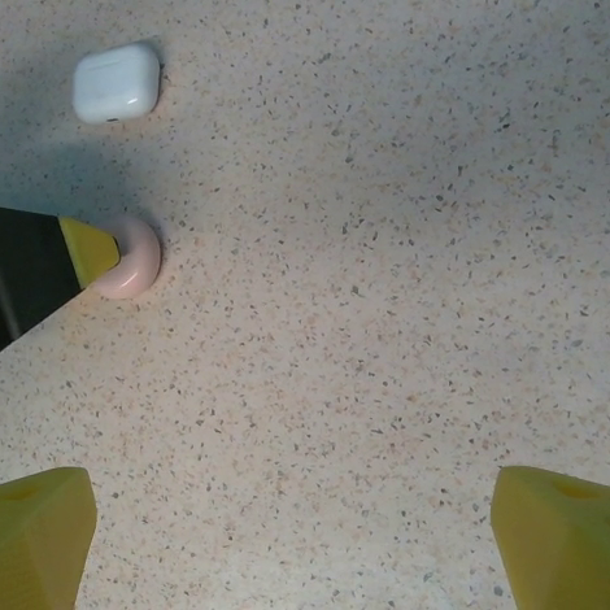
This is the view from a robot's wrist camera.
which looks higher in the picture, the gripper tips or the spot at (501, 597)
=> In the picture, the gripper tips appear higher than the spot at (501, 597).
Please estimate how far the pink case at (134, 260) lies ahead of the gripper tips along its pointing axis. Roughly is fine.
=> The gripper's remaining advance to be level with the pink case at (134, 260) is 20 cm.
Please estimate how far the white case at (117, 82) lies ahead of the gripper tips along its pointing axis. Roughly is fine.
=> The gripper's remaining advance to be level with the white case at (117, 82) is 26 cm.
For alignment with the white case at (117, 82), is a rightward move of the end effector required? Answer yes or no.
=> no
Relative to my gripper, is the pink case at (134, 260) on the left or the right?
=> In the photo, the pink case at (134, 260) is found to the left of the gripper.
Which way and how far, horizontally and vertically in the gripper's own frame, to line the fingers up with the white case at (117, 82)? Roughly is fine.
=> The in-plane displacement from the gripper axis to the white case at (117, 82) amounts to 10 cm left and 6 cm up.
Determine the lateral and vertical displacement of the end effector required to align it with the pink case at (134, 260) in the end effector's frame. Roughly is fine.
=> The alignment correction needed for the pink case at (134, 260) in the gripper's frame is 9 cm left and 3 cm down.
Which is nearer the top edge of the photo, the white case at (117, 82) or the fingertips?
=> The white case at (117, 82) is nearer the top of the photo than the fingertips.
